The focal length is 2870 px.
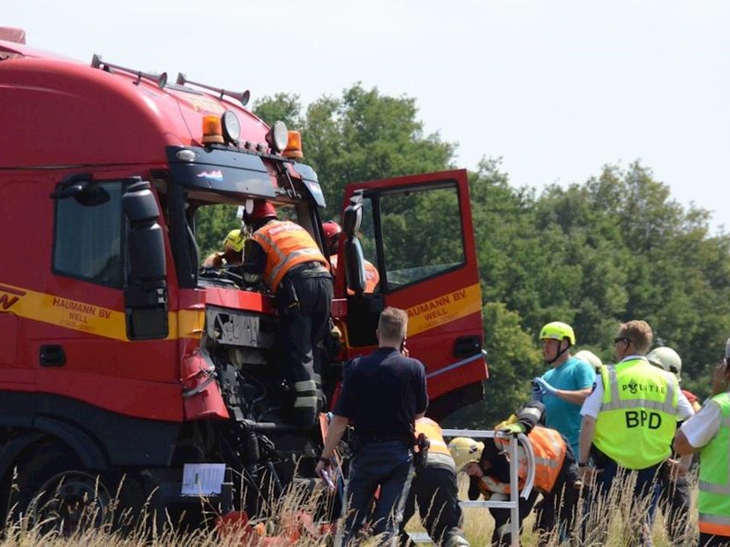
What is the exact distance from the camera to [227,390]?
18.0 meters

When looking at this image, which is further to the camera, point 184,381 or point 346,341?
point 346,341

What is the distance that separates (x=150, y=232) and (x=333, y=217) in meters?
62.4

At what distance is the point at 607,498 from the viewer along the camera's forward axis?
59.5 feet

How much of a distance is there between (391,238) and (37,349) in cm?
425

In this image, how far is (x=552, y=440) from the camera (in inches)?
738

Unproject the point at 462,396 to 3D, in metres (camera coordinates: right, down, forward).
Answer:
(0.71, 0.89, 20.78)

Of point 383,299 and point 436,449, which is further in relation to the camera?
point 383,299

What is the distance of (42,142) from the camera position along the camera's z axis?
59.4ft

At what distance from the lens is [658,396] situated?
18.0 metres

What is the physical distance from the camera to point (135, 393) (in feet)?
57.5

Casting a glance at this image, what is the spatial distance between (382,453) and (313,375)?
3.01m

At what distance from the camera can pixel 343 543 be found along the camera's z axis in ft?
52.7

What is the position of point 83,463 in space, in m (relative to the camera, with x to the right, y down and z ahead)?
(-1.74, 1.18, 17.74)

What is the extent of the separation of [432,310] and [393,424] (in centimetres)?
479

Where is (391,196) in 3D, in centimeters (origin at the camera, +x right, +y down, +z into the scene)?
(19, -56, 2085)

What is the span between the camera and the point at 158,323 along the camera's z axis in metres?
17.2

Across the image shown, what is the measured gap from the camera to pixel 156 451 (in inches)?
691

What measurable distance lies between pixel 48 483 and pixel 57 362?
0.77 meters

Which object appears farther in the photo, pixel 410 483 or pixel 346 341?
pixel 346 341

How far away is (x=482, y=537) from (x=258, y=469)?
3581mm
